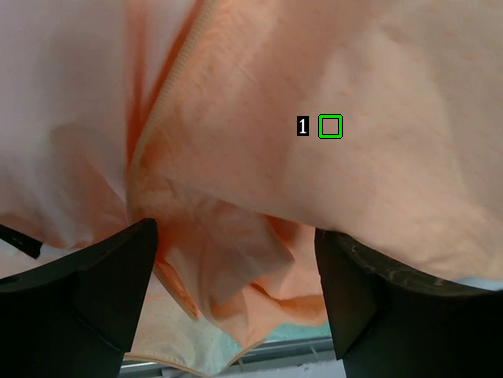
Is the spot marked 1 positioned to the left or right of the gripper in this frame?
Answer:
Right.
